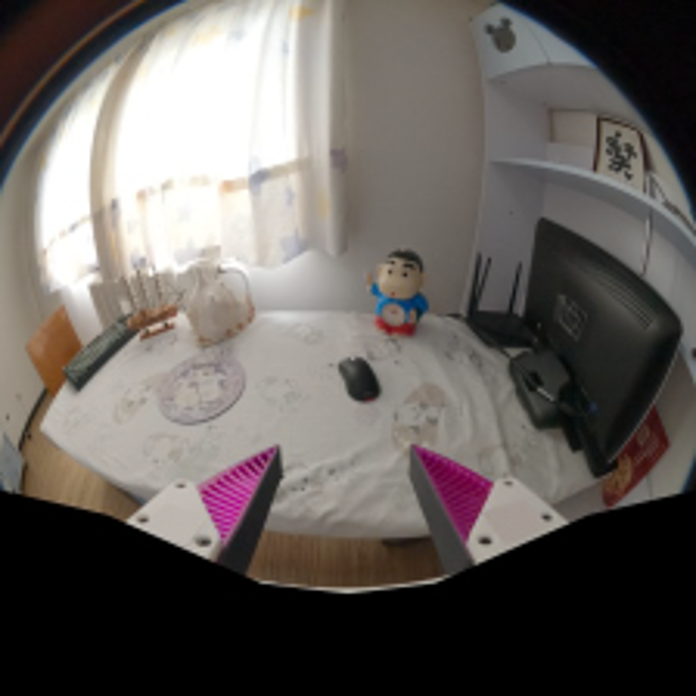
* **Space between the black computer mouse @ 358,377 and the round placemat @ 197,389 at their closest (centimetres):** 21.3 cm
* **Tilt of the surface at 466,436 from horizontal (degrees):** 0 deg
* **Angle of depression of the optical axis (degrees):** 38 deg
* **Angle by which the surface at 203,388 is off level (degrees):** 1 deg
